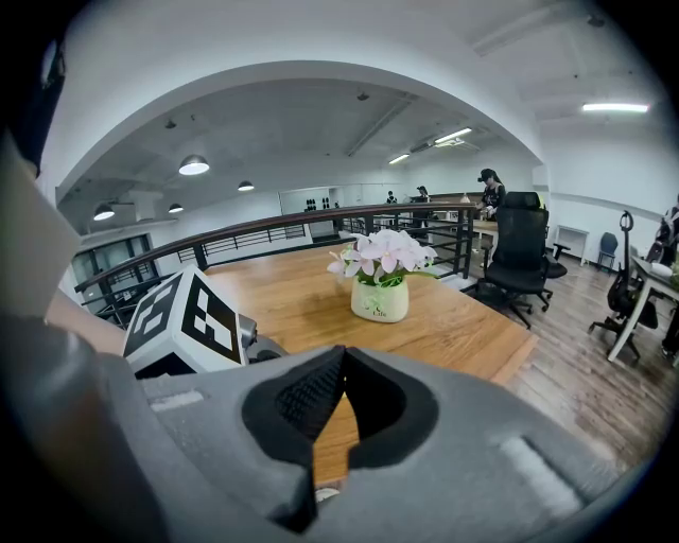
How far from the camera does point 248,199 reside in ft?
14.508

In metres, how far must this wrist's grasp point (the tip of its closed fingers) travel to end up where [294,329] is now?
0.250

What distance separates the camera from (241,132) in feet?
8.513

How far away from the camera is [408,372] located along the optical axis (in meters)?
0.067

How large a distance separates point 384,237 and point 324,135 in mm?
4833

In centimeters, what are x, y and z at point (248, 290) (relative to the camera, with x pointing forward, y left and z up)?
(52.2, 33.0, -7.5)

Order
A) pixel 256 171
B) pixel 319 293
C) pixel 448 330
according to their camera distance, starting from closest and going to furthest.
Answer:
pixel 448 330
pixel 319 293
pixel 256 171

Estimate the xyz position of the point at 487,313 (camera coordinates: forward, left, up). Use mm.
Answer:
(283, -328, -100)

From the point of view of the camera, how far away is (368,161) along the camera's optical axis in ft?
16.368

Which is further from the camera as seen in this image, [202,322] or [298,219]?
[298,219]

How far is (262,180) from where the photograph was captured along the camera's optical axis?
14.156 ft

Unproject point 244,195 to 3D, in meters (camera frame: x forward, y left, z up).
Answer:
(4.322, 3.040, 2.292)

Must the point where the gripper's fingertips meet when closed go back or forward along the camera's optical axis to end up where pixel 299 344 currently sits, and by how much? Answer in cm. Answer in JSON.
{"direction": "forward", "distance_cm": 17.7}

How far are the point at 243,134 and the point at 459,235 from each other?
183.76 inches

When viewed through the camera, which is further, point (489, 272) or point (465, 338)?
point (489, 272)

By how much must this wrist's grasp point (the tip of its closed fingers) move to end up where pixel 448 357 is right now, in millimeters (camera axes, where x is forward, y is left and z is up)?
(106, -178, -91)

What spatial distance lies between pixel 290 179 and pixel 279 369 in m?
5.575

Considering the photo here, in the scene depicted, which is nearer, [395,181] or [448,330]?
[448,330]

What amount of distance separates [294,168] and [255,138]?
1.570 metres

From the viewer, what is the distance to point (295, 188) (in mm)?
4742

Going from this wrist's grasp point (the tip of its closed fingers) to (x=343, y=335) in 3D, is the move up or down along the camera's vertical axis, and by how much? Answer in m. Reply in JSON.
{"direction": "down", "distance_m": 0.076}

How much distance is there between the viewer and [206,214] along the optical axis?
4.111 m

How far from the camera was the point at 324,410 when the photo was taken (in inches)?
3.07

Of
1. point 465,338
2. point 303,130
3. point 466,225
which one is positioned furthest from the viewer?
point 303,130

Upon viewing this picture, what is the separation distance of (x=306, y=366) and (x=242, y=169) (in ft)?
19.035

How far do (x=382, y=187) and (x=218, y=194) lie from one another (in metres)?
5.631

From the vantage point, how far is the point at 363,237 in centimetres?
27.3
